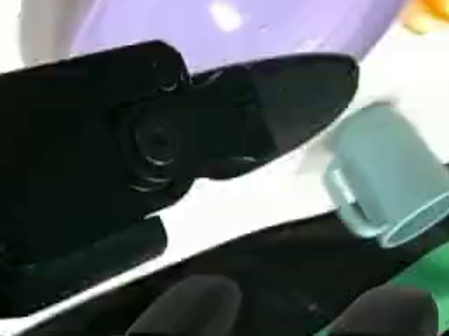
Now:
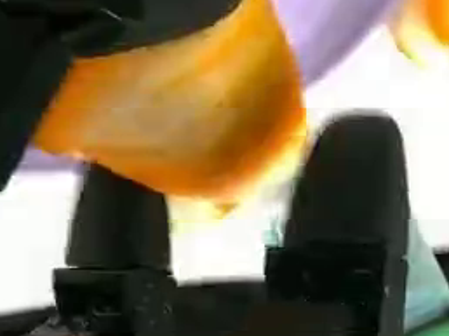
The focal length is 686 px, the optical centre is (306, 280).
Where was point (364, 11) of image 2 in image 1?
[386, 9]
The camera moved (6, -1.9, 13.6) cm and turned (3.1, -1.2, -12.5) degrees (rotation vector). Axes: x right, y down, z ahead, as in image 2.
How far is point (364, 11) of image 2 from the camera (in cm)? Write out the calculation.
In image 1: (386, 9)
Lens distortion: small
Corrected for the turn = (386, 9) rotated by (-3.1, 1.2, 12.5) degrees = (451, 75)
Parallax in x = 451 - 364 = 87 px
Pixels from centre = 451 - 306 = 145 px
Depth = (focal length * move right - pixels from centre * move ahead) / parallax = (686 * 6 - 145 * 13.6) / 87 = (4116 - 1972) / 87 = 2144 / 87 = 24.6 cm
